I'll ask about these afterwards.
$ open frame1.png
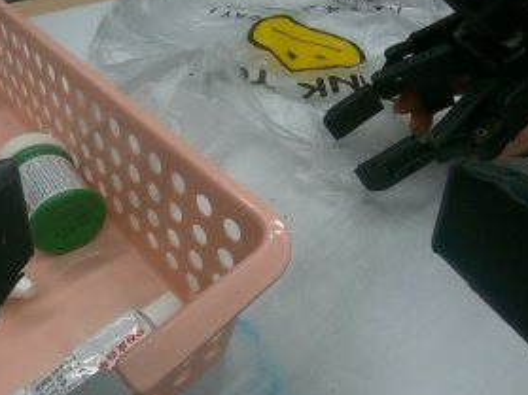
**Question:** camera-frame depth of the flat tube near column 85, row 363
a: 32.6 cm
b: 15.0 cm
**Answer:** b

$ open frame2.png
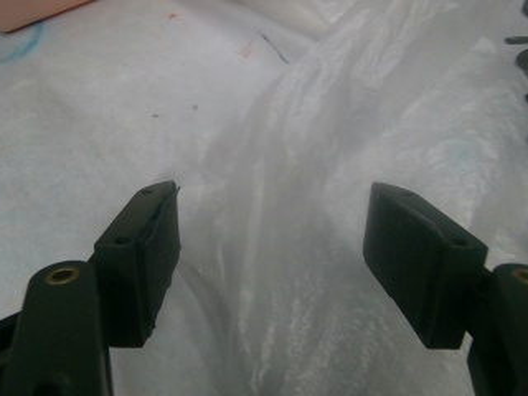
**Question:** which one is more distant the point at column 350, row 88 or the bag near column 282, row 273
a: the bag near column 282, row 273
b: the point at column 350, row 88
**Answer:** b

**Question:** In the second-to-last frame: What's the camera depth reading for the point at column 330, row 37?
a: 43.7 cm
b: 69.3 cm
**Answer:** a

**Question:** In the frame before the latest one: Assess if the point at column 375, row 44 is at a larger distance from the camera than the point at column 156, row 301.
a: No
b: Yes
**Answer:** b

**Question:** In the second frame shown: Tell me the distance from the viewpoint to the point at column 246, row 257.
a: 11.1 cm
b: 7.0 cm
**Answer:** a

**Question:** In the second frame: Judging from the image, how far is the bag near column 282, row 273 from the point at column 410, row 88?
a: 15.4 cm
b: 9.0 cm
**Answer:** b

